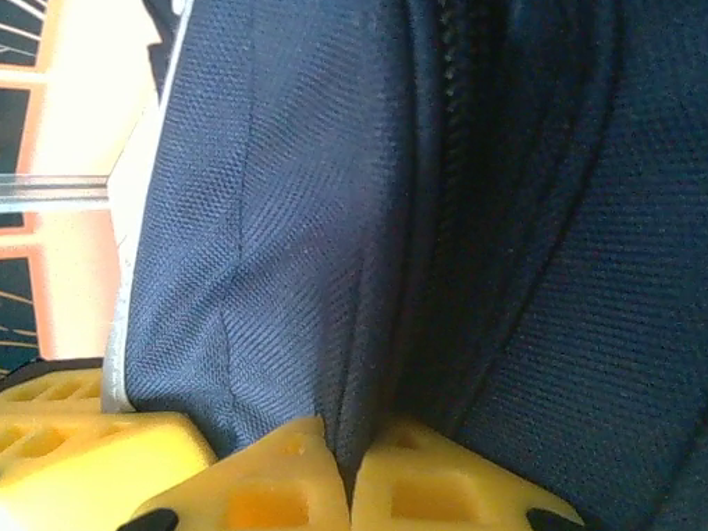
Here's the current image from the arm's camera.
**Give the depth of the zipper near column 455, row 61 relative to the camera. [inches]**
Roughly 2.5 in.

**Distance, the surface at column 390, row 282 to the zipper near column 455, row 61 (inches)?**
Roughly 1.1 in.

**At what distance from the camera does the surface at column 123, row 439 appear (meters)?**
Roughly 0.100 m.

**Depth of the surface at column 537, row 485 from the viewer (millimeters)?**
Roughly 69 mm.

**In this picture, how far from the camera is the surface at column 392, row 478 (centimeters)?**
Roughly 7.0 cm.

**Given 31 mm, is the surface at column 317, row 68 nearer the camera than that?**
No.

